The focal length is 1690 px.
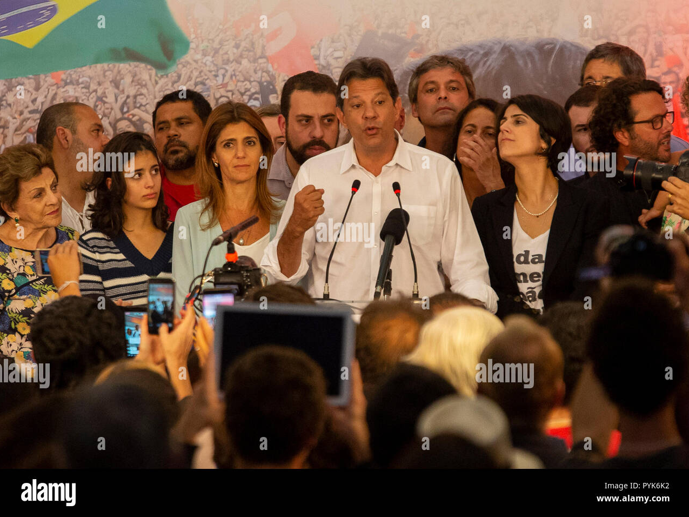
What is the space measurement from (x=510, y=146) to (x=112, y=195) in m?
1.98

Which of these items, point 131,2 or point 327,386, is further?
point 131,2

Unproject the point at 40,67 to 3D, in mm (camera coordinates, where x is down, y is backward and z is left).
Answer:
(-1173, -10438, 1870)

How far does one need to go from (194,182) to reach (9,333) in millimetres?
1931

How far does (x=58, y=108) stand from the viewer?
988 centimetres

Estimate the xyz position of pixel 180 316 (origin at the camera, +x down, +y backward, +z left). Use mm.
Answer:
(257, -7493, 726)

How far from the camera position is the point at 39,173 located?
8048mm

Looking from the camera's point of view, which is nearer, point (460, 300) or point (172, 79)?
point (460, 300)

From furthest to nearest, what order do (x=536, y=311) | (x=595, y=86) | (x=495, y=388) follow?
1. (x=595, y=86)
2. (x=536, y=311)
3. (x=495, y=388)

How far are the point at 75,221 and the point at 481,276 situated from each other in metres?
3.01

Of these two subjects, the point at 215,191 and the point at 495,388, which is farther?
the point at 215,191

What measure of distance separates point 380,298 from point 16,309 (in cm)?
201

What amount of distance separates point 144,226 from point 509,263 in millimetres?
1919

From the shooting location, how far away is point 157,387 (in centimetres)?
417

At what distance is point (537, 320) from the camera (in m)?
5.70

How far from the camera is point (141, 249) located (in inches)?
325

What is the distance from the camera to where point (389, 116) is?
8.02 metres

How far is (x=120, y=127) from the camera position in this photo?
33.8ft

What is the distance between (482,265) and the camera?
755 centimetres

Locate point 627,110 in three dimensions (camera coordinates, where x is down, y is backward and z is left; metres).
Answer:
(-0.71, -8.16, -1.36)

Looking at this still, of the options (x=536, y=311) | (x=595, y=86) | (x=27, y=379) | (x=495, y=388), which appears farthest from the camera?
(x=595, y=86)

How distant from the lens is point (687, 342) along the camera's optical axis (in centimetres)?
394

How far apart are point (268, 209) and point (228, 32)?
7.29 feet
